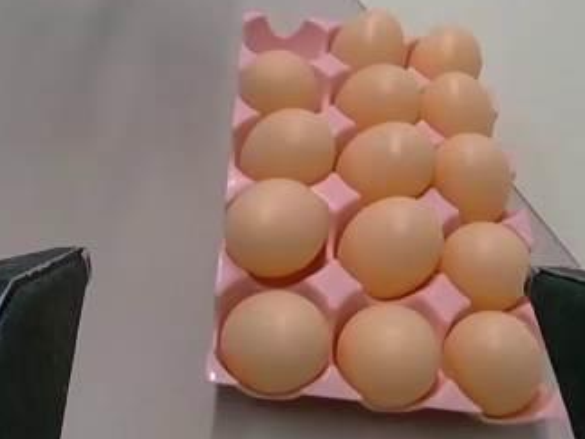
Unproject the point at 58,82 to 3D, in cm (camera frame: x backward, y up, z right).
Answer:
(-38.3, 7.4, -12.7)

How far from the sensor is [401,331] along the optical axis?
0.27 m

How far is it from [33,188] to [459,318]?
20.3 cm

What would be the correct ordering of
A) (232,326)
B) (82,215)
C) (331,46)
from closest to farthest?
(232,326) → (82,215) → (331,46)

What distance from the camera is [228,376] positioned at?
0.863 feet

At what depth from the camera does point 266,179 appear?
304mm

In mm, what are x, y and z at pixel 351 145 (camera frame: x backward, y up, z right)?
(-339, 35, 27)

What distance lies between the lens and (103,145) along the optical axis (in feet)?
1.19

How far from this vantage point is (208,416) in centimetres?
27.9

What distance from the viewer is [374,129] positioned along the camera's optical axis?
34.0 cm

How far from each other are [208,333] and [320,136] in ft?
0.34

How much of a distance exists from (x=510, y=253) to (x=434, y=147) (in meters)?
0.07

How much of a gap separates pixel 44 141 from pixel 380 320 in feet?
0.64

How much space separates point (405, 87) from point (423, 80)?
4.1cm

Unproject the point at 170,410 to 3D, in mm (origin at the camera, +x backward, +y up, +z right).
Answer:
(-277, -75, -48)

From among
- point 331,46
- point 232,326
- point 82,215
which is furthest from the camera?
point 331,46

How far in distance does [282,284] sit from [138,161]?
0.386 feet

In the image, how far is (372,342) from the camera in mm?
267

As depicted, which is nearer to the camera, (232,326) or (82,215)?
(232,326)

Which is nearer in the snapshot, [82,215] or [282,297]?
[282,297]

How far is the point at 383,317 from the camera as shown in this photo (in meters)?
0.28

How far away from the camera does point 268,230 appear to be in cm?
28.5
